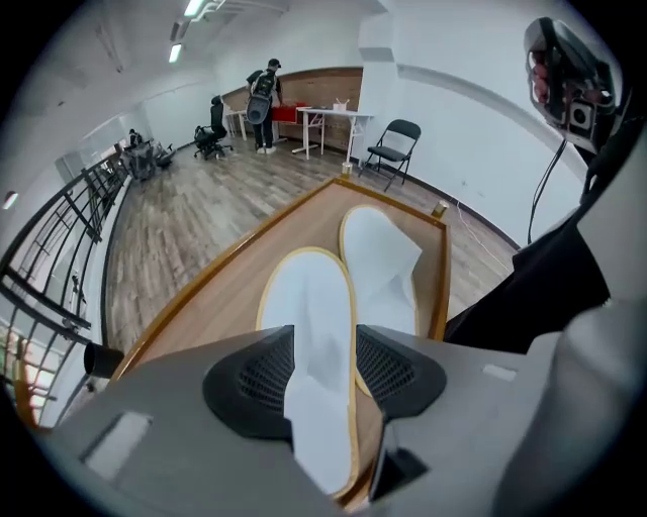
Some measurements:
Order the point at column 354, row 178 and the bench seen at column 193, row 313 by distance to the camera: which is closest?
bench seen at column 193, row 313
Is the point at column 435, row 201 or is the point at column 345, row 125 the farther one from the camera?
point at column 345, row 125
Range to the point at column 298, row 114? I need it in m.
1.80
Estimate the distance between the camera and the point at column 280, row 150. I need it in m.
2.43
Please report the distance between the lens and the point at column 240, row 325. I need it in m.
0.14
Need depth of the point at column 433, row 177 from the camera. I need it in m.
1.69
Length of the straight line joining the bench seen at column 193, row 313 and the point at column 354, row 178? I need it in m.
2.06
